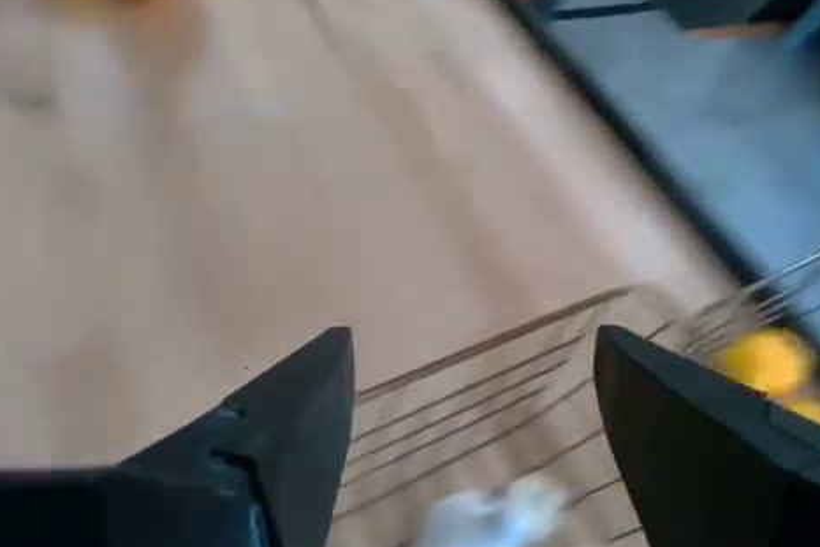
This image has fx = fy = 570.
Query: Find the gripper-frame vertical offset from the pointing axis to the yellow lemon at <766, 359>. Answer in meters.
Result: 0.156 m down
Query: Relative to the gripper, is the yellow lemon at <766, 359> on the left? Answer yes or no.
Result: no
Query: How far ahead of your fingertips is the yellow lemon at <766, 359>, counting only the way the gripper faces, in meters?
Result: 0.264 m
